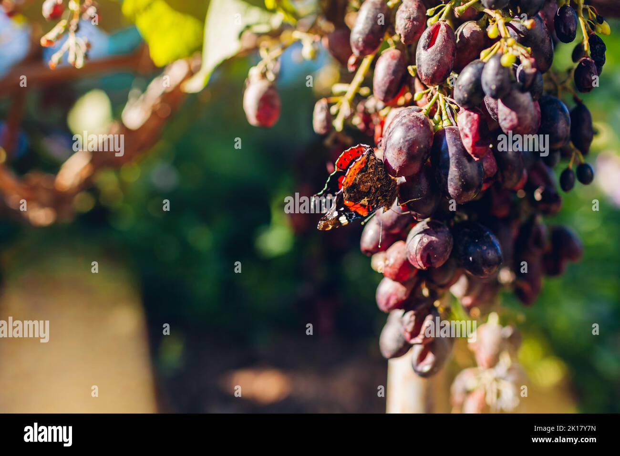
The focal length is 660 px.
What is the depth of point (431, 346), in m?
0.27
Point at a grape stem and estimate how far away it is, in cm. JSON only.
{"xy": [352, 92], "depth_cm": 25.3}
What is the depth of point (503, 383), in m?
0.30
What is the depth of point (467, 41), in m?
0.22
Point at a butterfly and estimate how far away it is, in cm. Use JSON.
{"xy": [357, 187], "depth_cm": 21.5}
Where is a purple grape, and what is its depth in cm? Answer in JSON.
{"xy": [456, 166], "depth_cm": 21.2}
